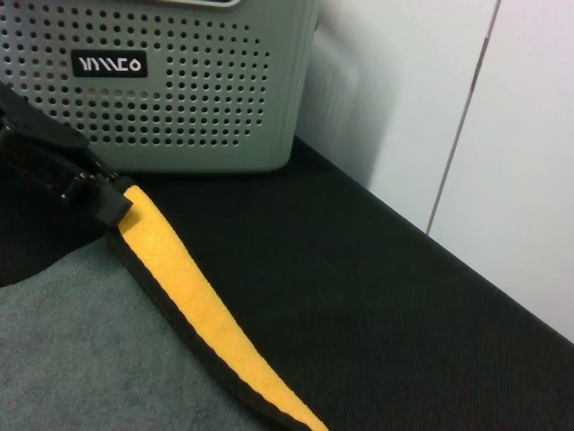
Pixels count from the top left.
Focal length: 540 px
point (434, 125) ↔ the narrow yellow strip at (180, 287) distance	285 millimetres
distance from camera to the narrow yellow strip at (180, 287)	326 millimetres
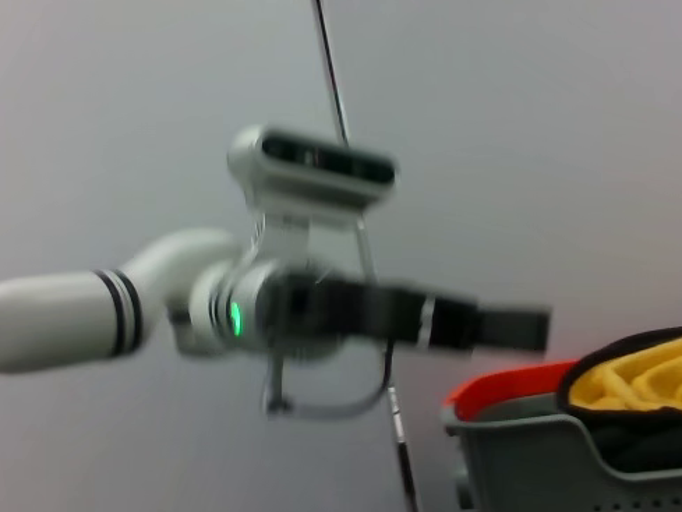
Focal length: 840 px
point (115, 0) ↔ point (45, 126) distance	126 millimetres
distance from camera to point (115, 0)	748 millimetres
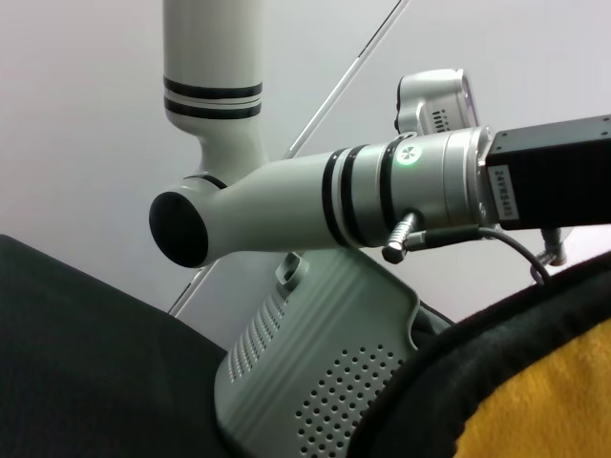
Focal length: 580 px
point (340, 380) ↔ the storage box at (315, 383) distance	20 millimetres
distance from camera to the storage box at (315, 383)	463 millimetres
